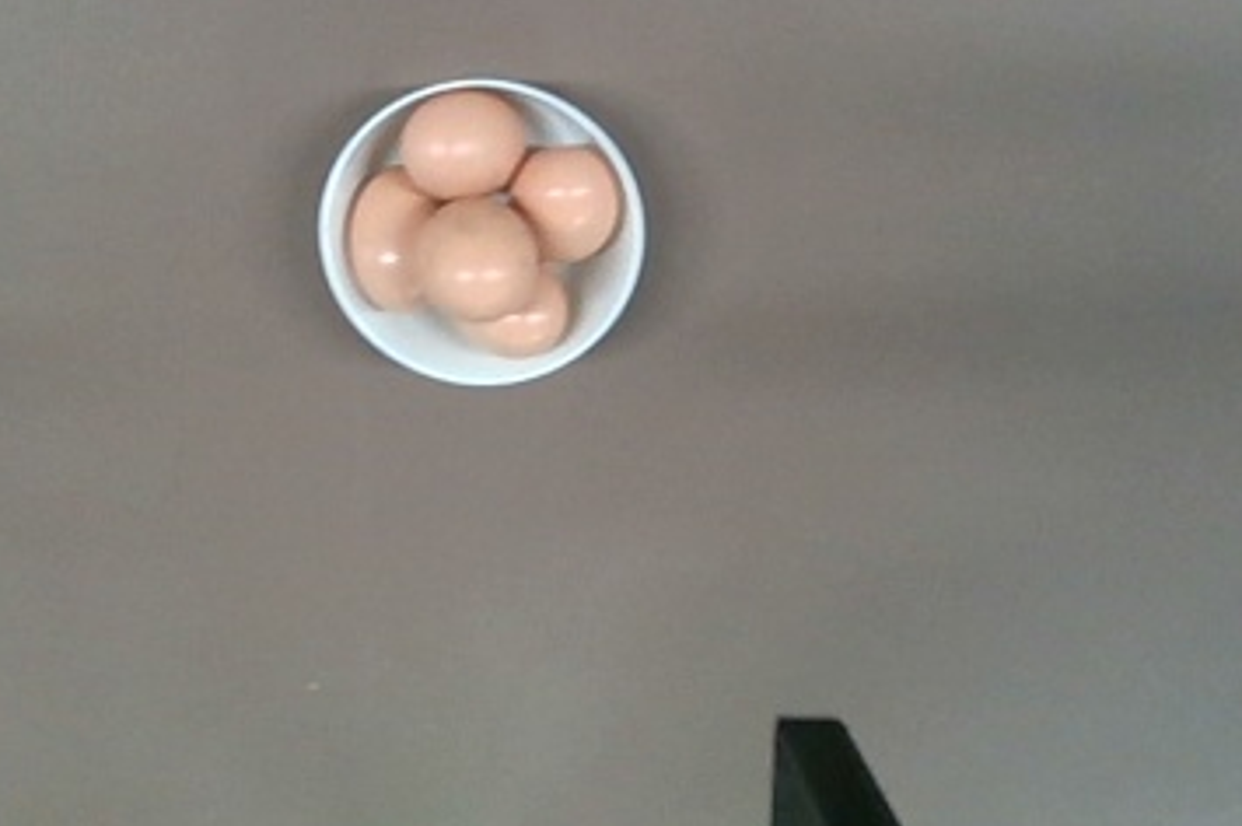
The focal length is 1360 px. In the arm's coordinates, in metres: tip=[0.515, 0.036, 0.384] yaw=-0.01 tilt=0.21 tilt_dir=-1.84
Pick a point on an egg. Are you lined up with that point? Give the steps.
Egg: pixel (463, 141)
Going straight down, the gripper lands at: (486, 125)
Gap right in the image ≈ -0.008 m
Gap up in the image ≈ -0.005 m
Image right, in the arm's axes = (cos(yaw), sin(yaw)) = (cos(-0.01), sin(-0.01)) = (1.000, -0.010)
Image up, in the arm's axes = (-sin(yaw), cos(yaw)) = (0.010, 1.000)
Move = gap right × image right + gap up × image up = -0.008 × (1.000, -0.010) + (-0.005) × (0.010, 1.000) = (-0.008, -0.005) m
New position = tip + move = (0.515, 0.036) + (-0.008, -0.005) = (0.507, 0.031) m
Distance to move = √((-0.008)² + (-0.005)²) = 0.009 m
Lined up (within 0.02 m)? 0.009 < 0.02, so yes
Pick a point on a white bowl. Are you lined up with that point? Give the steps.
White bowl: pixel (425, 344)
Going straight down, the gripper lands at: (486, 125)
Gap right in the image ≈ -0.024 m
Gap up in the image ≈ -0.088 m
Image right, in the arm's axes = (cos(yaw), sin(yaw)) = (cos(-0.01), sin(-0.01)) = (1.000, -0.010)
Image up, in the arm's axes = (-sin(yaw), cos(yaw)) = (0.010, 1.000)
Move = gap right × image right + gap up × image up = -0.024 × (1.000, -0.010) + (-0.088) × (0.010, 1.000) = (-0.025, -0.088) m
New position = tip + move = (0.515, 0.036) + (-0.025, -0.088) = (0.490, -0.052) m
Distance to move = √((-0.025)² + (-0.088)²) = 0.091 m
Lined up (within 0.02 m)? 0.091 ≥ 0.02, so no
